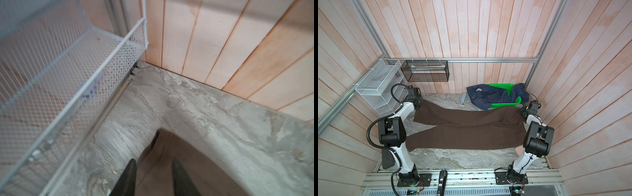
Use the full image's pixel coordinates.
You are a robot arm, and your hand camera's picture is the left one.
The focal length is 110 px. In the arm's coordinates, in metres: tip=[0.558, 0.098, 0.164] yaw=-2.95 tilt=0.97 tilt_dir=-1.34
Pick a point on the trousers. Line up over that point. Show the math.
Trousers: pixel (169, 147)
Where the gripper would land: (156, 165)
Gap right in the picture: about 0.028 m
Gap up in the picture: about 0.030 m
Picture right, in the arm's axes = (cos(yaw), sin(yaw)) = (cos(-2.95), sin(-2.95)) = (-0.982, -0.190)
Picture up, in the arm's axes = (-sin(yaw), cos(yaw)) = (0.190, -0.982)
Move = gap right * picture right + gap up * picture up = 0.028 * (-0.982, -0.190) + 0.030 * (0.190, -0.982) = (-0.022, -0.035) m
New position = tip + move = (0.558, 0.098) + (-0.022, -0.035) = (0.536, 0.063) m
Distance to move = sqrt((-0.022)^2 + (-0.035)^2) = 0.041 m
Lined up to begin with (within 0.02 m)? 0.041 >= 0.02, so no
